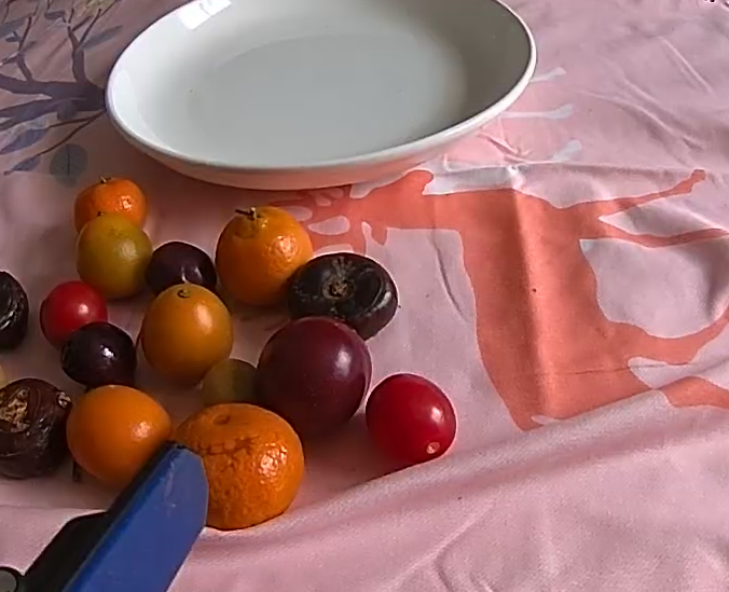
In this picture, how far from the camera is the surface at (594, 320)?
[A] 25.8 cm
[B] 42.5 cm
[A]
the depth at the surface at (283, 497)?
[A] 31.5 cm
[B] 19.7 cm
[B]
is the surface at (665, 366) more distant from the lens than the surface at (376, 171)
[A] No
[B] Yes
[A]
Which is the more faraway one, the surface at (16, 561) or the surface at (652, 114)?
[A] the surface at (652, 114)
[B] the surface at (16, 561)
[A]
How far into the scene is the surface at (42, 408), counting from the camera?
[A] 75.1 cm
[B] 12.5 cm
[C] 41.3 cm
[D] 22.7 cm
[D]
